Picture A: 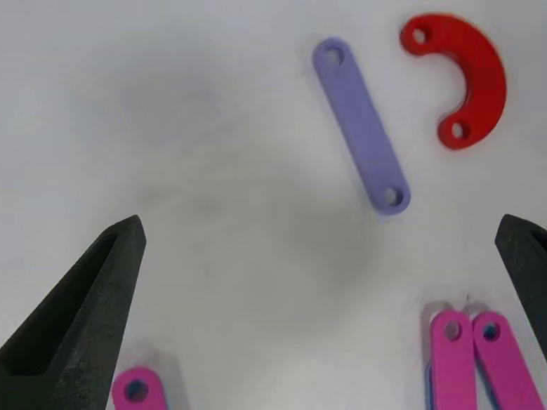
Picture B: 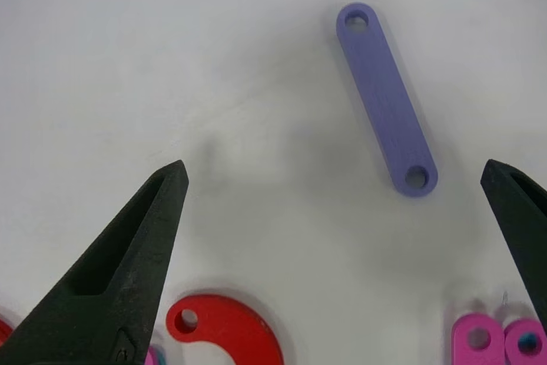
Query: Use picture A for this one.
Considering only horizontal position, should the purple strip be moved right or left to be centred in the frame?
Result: left
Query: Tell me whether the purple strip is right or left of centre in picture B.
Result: right
